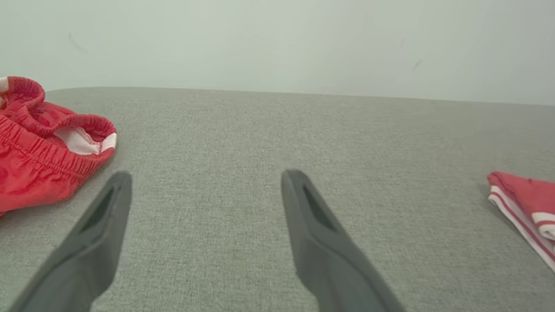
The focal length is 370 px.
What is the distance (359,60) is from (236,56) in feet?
0.670

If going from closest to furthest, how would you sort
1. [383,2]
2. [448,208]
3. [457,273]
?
1. [457,273]
2. [448,208]
3. [383,2]

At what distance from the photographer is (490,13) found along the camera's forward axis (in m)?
0.636

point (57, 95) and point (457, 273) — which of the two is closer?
point (457, 273)

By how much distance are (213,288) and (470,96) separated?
2.076 ft

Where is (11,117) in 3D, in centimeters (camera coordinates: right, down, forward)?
(-22.3, -3.4, 27.4)

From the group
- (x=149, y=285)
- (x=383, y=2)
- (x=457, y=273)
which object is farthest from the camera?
(x=383, y=2)

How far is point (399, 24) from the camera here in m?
0.632

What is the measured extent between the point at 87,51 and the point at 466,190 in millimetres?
595

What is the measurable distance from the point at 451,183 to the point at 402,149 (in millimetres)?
55

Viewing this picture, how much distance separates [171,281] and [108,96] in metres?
0.319

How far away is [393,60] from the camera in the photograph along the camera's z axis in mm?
660

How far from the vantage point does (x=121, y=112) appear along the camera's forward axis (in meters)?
0.397

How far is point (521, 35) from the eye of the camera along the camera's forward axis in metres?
0.657

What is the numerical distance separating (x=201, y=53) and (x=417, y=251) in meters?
0.489

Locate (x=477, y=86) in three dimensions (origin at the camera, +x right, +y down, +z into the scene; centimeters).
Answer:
(33.3, -11.6, 69.3)

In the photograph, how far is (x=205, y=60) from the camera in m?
0.630

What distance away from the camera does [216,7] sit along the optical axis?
59.1 cm

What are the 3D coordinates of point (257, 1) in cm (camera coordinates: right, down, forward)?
(-3.1, -24.4, 59.4)

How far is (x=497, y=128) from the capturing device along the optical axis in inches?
16.91

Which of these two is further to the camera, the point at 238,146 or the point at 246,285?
the point at 238,146

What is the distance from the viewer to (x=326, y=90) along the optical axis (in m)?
0.675

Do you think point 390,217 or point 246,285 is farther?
point 390,217
